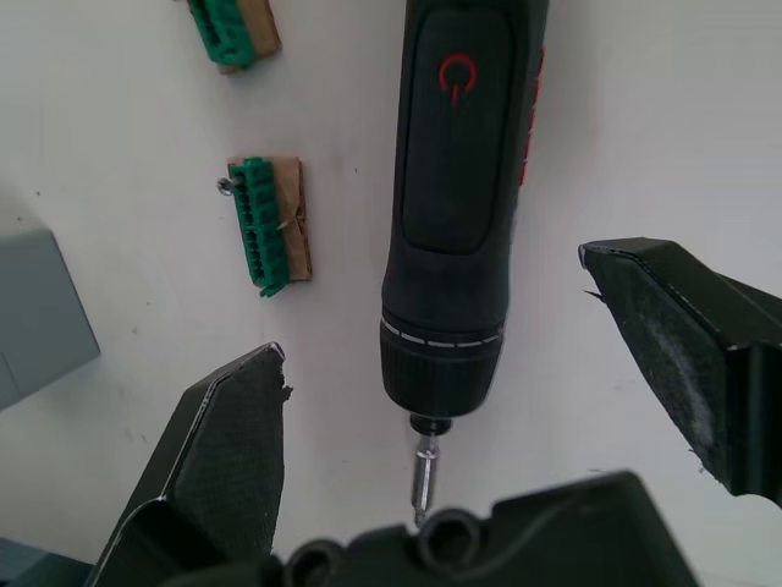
Determine whether the green connector at [253, 190] is narrower than 3 cm. (yes/no)

Yes.

Sanity check: how long is the green connector at [253, 190] really? No need to be exact.

5 cm.

